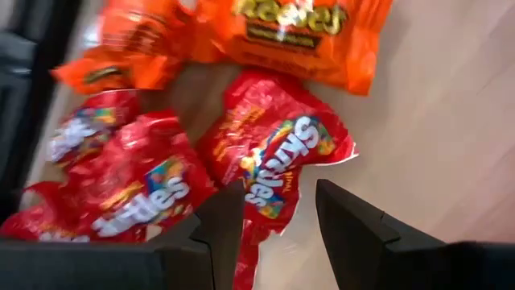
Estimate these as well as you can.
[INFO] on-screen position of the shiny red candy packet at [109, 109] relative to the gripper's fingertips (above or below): above
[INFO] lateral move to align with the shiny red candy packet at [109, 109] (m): 0.080 left
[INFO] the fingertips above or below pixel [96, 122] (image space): below
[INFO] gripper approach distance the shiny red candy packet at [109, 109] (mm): 22
